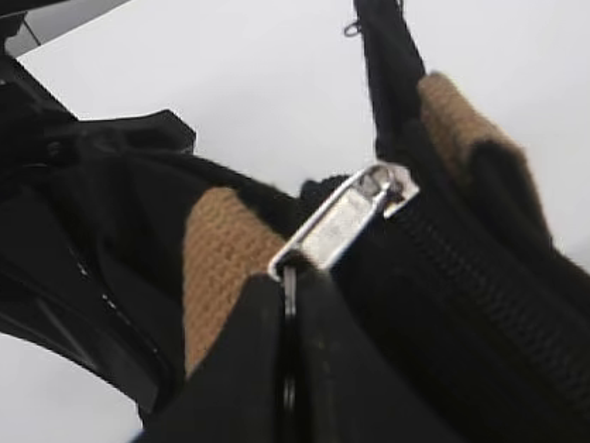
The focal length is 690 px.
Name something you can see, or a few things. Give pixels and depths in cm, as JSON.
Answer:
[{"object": "black toothed zip track", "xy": [551, 340], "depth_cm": 9.8}]

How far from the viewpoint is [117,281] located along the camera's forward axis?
0.541ft

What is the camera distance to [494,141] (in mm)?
123

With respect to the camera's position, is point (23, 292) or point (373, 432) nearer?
point (373, 432)

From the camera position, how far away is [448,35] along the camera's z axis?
0.449 meters

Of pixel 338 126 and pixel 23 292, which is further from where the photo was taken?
pixel 338 126

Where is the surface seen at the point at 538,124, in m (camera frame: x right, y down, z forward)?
(0.132, -0.053, 0.374)

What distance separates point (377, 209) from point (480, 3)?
1.279ft

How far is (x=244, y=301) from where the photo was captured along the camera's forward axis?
0.108m

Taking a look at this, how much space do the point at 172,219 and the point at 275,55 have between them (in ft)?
1.222

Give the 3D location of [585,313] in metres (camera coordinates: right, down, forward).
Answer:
(0.043, 0.014, 0.104)

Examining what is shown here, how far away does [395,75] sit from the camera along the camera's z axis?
0.441 ft

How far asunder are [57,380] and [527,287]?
1.038 feet

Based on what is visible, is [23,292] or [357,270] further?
[23,292]

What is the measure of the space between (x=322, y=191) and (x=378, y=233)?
0.045 feet

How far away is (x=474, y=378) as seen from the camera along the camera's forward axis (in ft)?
0.339

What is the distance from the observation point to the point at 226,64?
1.676 ft

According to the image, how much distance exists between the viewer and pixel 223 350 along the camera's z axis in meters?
0.093
